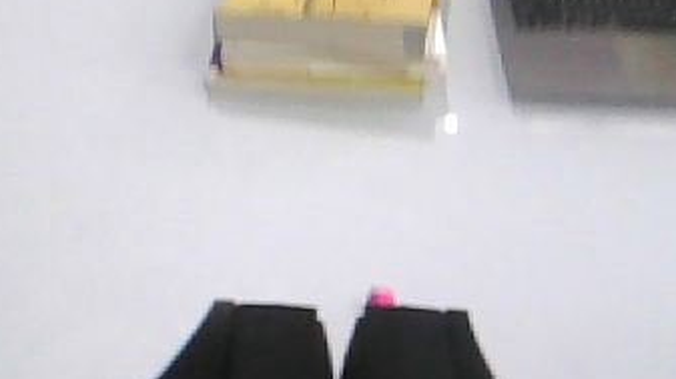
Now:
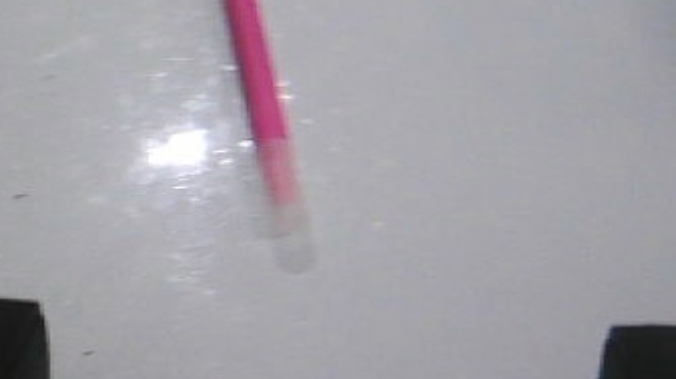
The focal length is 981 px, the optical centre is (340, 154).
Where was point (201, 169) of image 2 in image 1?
out of view
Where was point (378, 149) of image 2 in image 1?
out of view
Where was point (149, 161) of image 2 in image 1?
out of view
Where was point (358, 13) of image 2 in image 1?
hidden
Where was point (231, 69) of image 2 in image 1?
hidden
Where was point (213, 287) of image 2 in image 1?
out of view
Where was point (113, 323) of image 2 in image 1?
out of view
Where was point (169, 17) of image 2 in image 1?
hidden
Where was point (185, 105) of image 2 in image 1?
out of view
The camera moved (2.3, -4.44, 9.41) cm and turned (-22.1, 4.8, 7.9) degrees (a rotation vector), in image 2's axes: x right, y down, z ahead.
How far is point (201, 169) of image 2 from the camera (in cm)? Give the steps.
Same point in image 1: out of view, so can't triangulate
Estimated depth ≈ 38.9 cm
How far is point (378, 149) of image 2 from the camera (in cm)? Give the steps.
Same point in image 1: out of view, so can't triangulate
Estimated depth ≈ 39.4 cm
